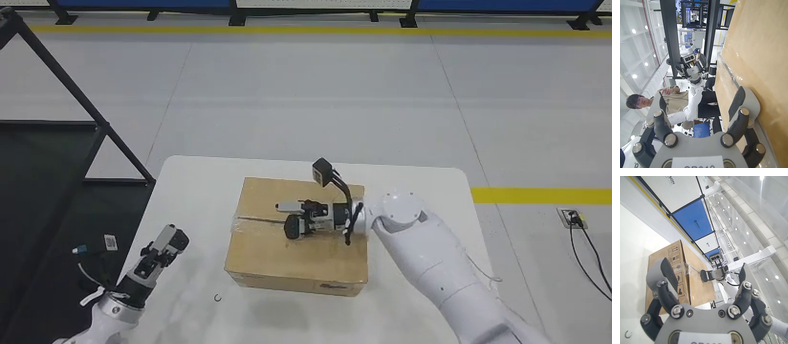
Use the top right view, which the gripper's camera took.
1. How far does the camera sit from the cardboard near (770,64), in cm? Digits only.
7.7
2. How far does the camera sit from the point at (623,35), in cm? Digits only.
292.0
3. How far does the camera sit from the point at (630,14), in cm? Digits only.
301.7
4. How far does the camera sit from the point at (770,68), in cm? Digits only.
7.7
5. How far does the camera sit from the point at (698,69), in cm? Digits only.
34.9
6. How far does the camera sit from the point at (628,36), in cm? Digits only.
315.8
